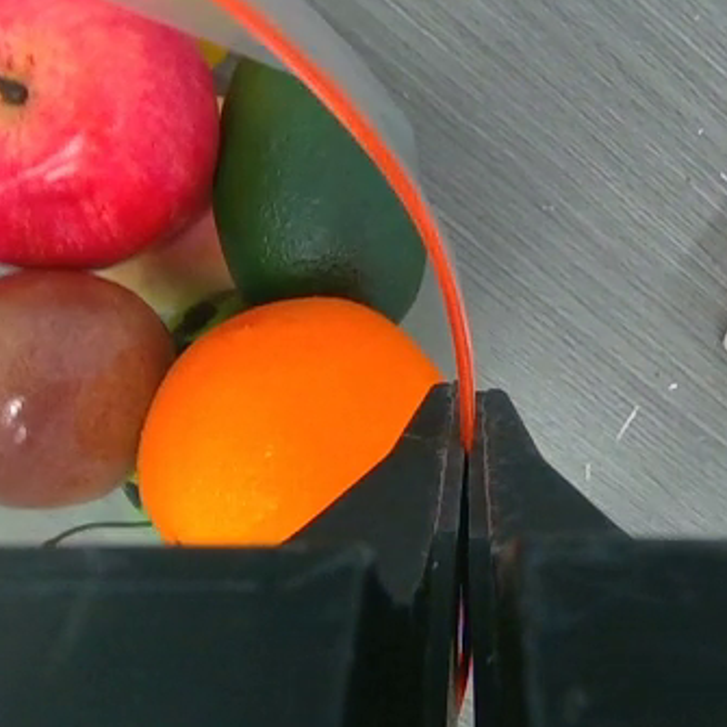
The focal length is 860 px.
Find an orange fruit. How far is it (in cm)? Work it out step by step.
Position in the image: (300, 391)
Endpoints: (153, 519), (383, 317)
Apparent span = √((383 − 153)² + (519 − 317)²) = 306 px
Physical span ≈ 6.7 cm
Distance = focal length × physical span / apparent span = 860 × 6.7 / 306 = 18.8 cm
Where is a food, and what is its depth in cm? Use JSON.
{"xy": [40, 365], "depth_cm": 18.8}
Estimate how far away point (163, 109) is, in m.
0.201
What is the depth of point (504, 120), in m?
0.341
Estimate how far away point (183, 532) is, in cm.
17.8
